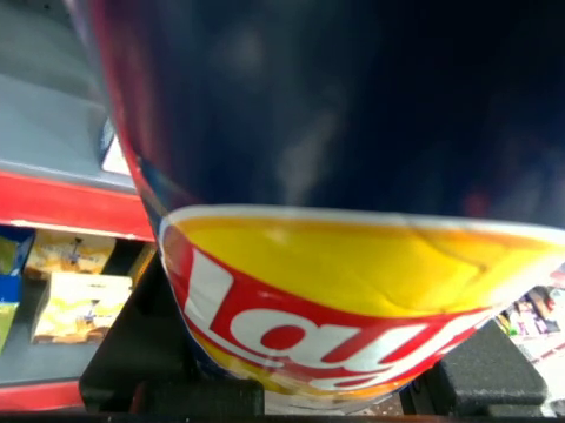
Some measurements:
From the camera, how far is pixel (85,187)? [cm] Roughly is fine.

About 33 cm.

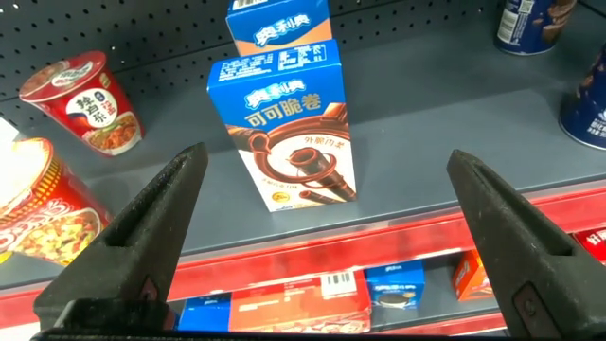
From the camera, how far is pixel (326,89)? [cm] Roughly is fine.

About 20 cm.

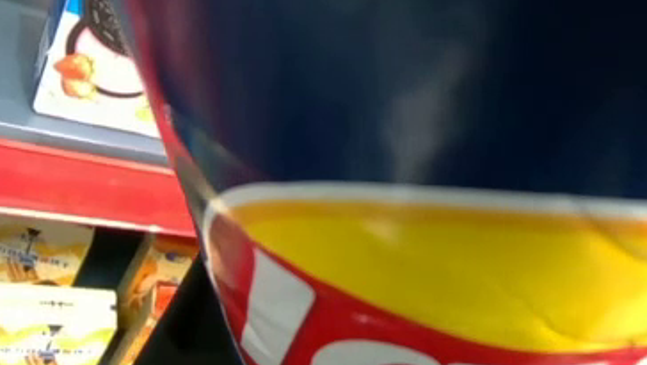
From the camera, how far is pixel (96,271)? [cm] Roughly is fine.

About 66 cm.

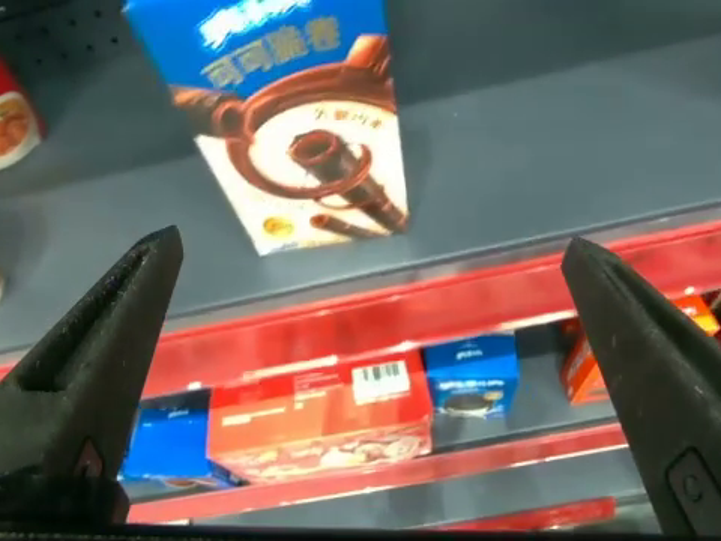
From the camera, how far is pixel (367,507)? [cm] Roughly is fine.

About 103 cm.

